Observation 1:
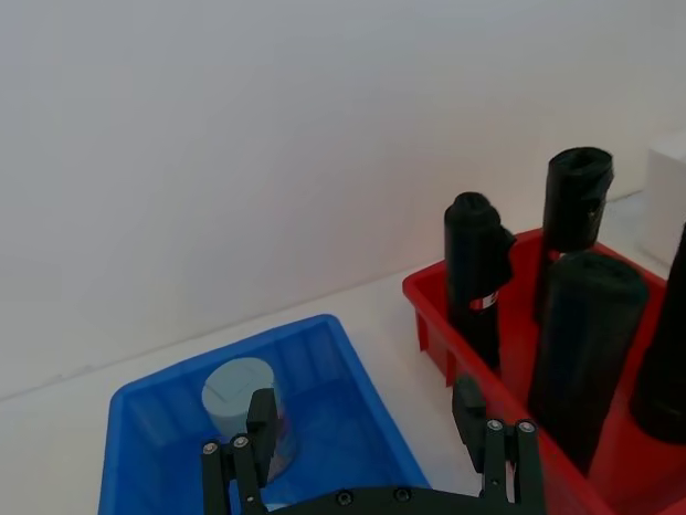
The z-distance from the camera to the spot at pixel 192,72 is 32.8 centimeters.
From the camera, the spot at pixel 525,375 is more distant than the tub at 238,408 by 9.3 centimeters.
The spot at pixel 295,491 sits 30.7 centimeters from the camera.
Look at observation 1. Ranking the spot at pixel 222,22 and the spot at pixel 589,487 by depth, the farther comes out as the spot at pixel 222,22.
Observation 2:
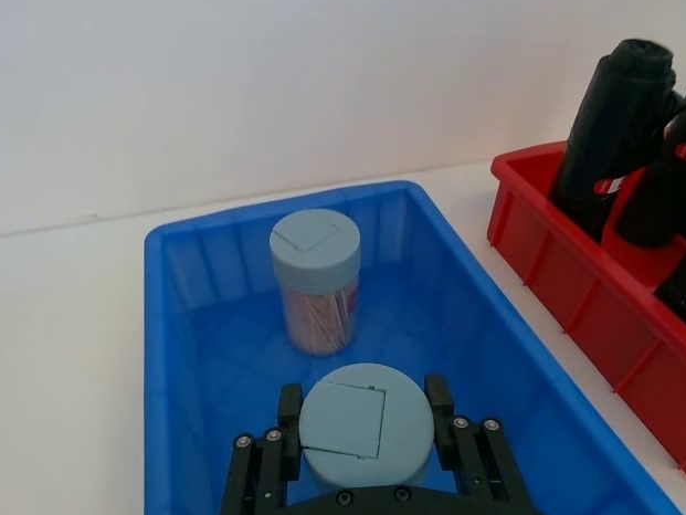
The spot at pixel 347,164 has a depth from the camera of 40.1 centimeters.
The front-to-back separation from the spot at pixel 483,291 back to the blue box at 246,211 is 4.0 centimeters.
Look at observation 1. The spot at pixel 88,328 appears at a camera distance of 40.4 centimeters.
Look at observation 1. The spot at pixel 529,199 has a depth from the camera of 51.2 centimeters.
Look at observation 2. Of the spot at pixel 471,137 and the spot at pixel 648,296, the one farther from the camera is the spot at pixel 471,137.
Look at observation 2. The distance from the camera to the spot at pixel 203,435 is 22.4 centimeters.
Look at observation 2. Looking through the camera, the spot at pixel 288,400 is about 16.7 centimeters away.
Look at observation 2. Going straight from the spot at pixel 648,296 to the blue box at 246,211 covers 22.4 centimeters.
